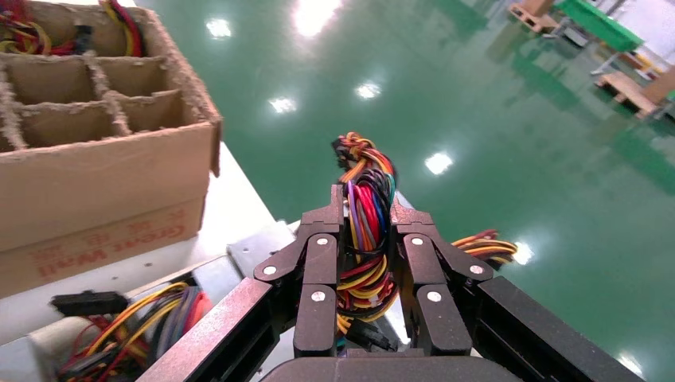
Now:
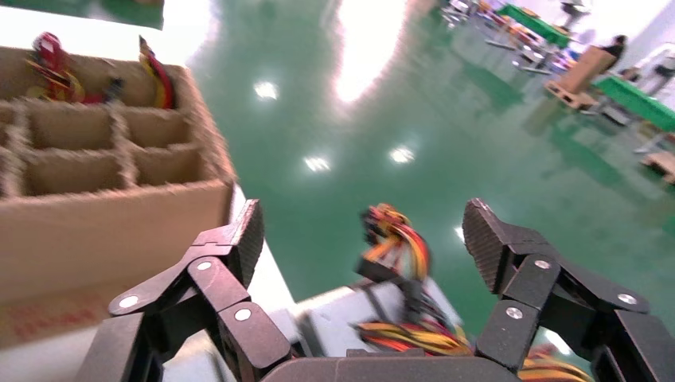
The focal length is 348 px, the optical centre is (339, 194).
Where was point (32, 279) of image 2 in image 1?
[50, 223]
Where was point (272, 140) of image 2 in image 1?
[236, 82]
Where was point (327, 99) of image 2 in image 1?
[288, 34]
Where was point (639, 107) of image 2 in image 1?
[597, 27]
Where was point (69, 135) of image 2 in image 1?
[49, 88]
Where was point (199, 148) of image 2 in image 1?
[181, 93]
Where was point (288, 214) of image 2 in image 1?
[261, 157]
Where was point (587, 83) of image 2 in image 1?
[550, 5]
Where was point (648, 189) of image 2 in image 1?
[601, 110]
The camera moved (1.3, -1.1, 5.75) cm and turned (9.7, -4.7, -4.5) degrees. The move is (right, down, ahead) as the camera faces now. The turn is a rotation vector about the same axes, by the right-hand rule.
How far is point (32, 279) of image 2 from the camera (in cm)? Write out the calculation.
In image 1: (50, 223)
Lens distortion: small
With the camera's turn undone = (50, 223) rotated by (-9.7, 4.7, 4.5) degrees = (86, 259)
Parallax in x = 86 - 32 = 54 px
Pixels from centre = 86 - 339 = -253 px
Depth = (focal length × move right - pixels from centre × move ahead) / parallax = (348 × 1.3 - (-253) × 5.75) / 54 = (452.4 - (-1454.75)) / 54 = 1907.15 / 54 = 35.3 cm
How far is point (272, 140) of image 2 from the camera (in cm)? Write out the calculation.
In image 1: (236, 82)
Lens distortion: small
With the camera's turn undone = (236, 82) rotated by (-9.7, 4.7, 4.5) degrees = (276, 140)
Parallax in x = 276 - 272 = 4 px, too small to triangulate
Depth by eye ≈ 216.4 cm
